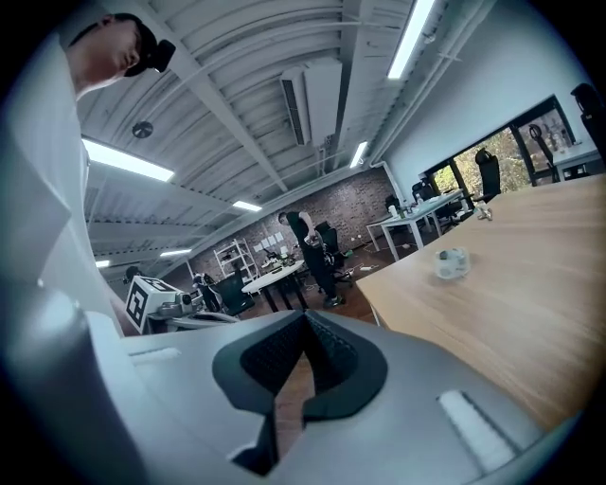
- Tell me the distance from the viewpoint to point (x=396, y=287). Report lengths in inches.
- 15.0 inches
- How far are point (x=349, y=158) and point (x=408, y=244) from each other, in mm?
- 2913 millimetres
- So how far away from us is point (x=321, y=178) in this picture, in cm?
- 412.2 centimetres
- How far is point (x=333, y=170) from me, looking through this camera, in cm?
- 400.0 centimetres
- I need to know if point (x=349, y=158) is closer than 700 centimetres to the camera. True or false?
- true
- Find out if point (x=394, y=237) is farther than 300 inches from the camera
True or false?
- false
